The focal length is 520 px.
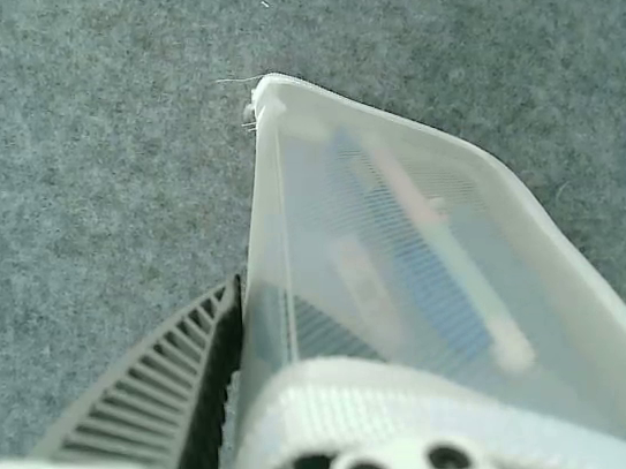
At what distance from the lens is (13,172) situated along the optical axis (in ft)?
0.802

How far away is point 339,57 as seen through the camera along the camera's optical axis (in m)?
0.282

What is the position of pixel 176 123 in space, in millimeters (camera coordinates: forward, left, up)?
(261, 69, 56)

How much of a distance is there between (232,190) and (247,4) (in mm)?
102

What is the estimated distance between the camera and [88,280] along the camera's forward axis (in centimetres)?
24.5

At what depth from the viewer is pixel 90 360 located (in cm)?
24.2

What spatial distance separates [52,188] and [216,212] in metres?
0.078

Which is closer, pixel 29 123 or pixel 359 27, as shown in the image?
pixel 29 123

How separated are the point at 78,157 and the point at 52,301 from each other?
0.070 meters

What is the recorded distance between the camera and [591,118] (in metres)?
0.304

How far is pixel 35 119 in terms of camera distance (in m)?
0.249

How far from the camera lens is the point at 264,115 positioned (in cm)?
25.9

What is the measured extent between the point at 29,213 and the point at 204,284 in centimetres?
8.8

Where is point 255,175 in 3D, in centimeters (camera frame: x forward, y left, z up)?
(26.1, 2.9, 3.0)

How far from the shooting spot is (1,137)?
0.245 m

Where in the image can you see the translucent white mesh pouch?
(416, 267)
